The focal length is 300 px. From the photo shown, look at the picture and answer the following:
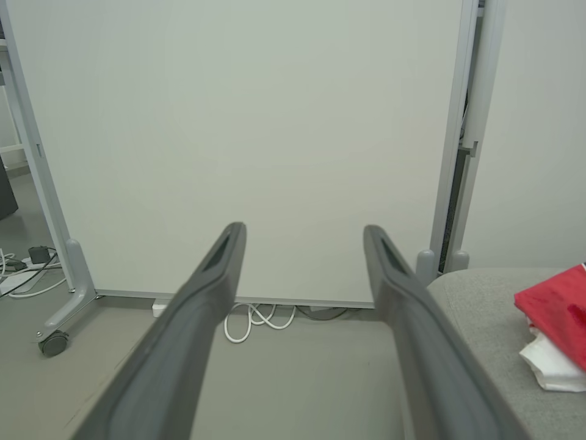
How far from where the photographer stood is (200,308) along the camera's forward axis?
7.2 centimetres

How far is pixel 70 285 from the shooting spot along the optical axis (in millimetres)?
1041

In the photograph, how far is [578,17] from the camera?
1.616ft

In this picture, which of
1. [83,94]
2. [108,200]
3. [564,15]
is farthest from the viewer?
[108,200]

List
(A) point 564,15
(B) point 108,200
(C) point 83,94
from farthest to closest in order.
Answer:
(B) point 108,200
(C) point 83,94
(A) point 564,15

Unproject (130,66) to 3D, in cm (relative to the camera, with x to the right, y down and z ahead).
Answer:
(-35.4, -33.4, 65.1)

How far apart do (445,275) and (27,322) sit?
115.4 centimetres

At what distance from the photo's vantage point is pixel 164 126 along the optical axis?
69.1cm

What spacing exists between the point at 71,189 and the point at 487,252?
3.508 ft

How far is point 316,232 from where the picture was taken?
0.740m

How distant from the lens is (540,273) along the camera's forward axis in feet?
1.368

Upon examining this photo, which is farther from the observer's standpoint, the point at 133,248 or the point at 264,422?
the point at 133,248

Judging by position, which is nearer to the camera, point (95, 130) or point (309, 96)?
point (309, 96)

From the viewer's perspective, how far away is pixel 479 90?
22.39 inches

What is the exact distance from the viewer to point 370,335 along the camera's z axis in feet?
2.619

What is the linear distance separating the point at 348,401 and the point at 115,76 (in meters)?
0.871

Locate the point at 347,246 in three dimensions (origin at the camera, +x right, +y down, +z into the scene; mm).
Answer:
(134, 67, 743)

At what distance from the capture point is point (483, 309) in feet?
1.174

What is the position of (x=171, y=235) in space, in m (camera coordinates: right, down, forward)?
(-0.321, 0.041, 0.803)

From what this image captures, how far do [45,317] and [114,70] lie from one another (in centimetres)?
77.6

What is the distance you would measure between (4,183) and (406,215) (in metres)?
2.288

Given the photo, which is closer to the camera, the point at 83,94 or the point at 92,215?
the point at 83,94

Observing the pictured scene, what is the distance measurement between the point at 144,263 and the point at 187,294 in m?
0.875
